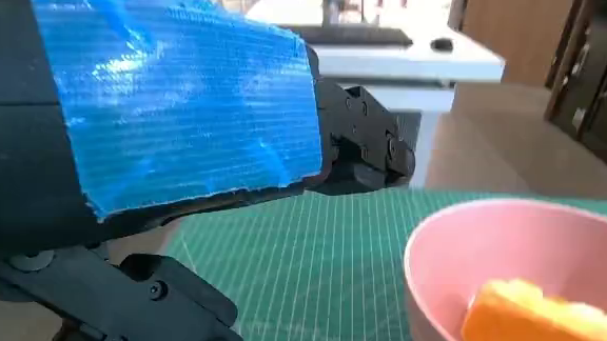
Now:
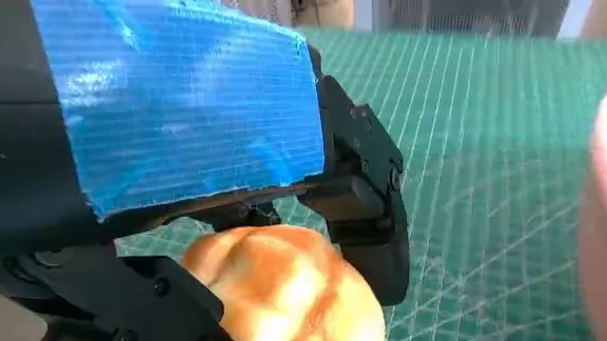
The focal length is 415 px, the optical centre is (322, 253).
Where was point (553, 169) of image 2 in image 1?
[401, 275]
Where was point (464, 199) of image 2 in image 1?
[348, 297]
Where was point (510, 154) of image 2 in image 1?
[374, 266]
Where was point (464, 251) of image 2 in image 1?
[351, 331]
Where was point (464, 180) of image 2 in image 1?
[347, 285]
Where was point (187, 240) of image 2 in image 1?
hidden
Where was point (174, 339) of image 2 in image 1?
on the gripper
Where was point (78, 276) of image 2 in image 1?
on the gripper
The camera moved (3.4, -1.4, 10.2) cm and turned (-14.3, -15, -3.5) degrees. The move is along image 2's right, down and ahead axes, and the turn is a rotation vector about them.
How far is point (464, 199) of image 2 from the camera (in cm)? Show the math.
Match in image 1: (348, 297)
Lens distortion: small
Corrected for the turn = (348, 297) rotated by (14.3, 15, 3.5) degrees = (463, 197)
Disparity in y = 197 − 199 = -2 px, too small to triangulate
Depth ≈ 23.2 cm
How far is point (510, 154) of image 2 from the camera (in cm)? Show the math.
Match in image 1: (374, 266)
Lens distortion: small
Corrected for the turn = (374, 266) rotated by (14.3, 15, 3.5) degrees = (496, 165)
Disparity in x = 496 − 510 = -14 px
Pixels from centre = 496 − 322 = 174 px
Depth = (focal length × move right − pixels from centre × move ahead) ÷ disparity = (415 × 3.4 − 174 × 10.2) ÷ (-14) = (1411 − 1774.8) ÷ (-14) = -363.8 ÷ (-14) = 26.0 cm
